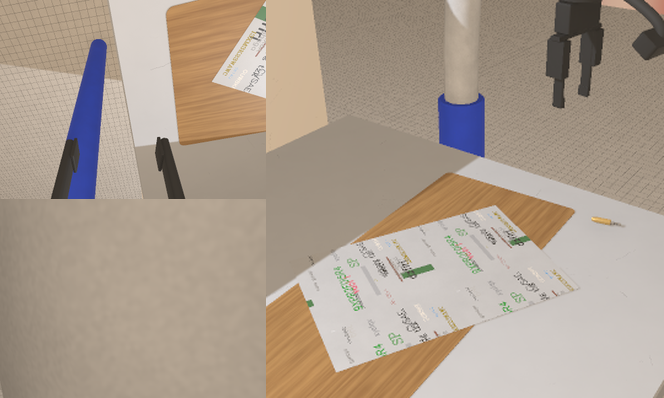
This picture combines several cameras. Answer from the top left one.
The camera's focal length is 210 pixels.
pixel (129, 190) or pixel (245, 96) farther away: Pixel (129, 190).
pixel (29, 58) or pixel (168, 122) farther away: Pixel (29, 58).
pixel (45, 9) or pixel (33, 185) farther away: Pixel (33, 185).
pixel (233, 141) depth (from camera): 35 cm.
